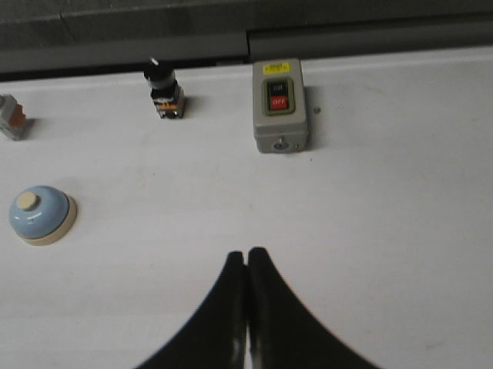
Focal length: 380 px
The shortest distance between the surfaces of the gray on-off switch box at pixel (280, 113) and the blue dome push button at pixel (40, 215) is 20.8cm.
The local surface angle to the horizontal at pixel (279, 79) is 1°.
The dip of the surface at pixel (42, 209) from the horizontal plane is 31°.
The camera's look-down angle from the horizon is 57°.
